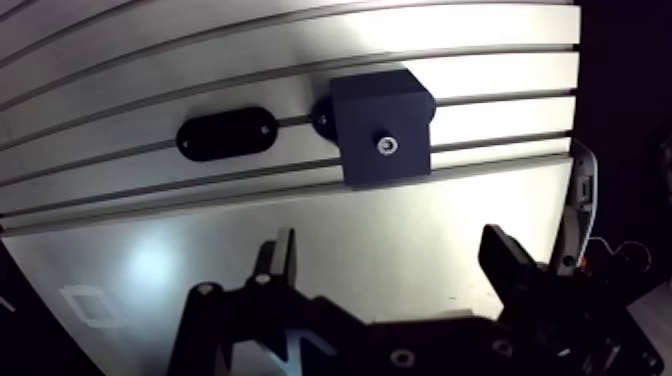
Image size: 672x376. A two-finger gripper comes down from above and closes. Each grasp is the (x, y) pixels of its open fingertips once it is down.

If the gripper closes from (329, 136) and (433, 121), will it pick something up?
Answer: Yes

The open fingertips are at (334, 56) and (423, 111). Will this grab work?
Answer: No

